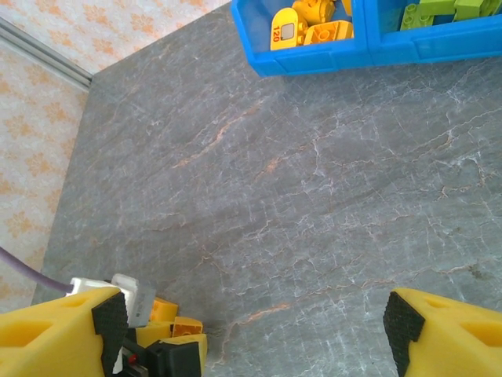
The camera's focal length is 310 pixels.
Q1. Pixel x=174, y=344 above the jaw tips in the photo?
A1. No.

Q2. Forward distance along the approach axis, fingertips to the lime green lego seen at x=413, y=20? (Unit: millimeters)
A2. 311mm.

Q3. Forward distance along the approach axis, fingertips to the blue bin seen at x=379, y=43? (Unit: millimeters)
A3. 261mm.

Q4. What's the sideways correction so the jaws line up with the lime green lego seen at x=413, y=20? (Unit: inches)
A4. Right by 7in.

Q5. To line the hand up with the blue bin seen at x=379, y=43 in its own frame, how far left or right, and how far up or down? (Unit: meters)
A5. Right by 0.12m / up by 0.07m.

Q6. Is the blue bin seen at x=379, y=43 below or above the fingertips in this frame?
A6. Above.

